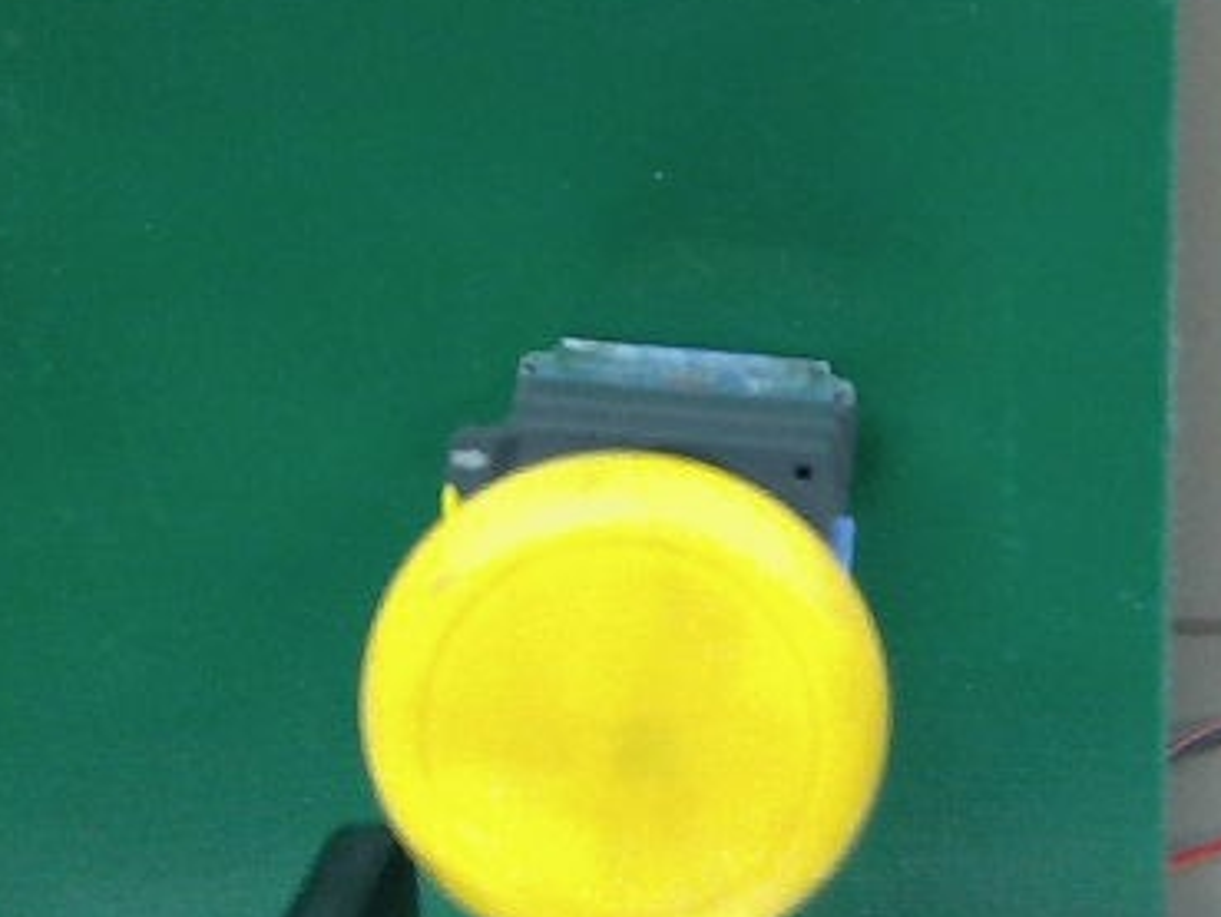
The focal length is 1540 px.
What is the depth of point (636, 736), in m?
0.13
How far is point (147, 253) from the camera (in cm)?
17.4
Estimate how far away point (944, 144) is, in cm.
17.6
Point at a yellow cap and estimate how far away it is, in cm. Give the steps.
Location: (627, 710)
Endpoints: (362, 706), (885, 706)
Size in pixels = 885 - 362 = 523 px
True size ≈ 4.7 cm
Distance = focal length * true size / size in pixels = 1540 * 4.7 / 523 = 13.8 cm
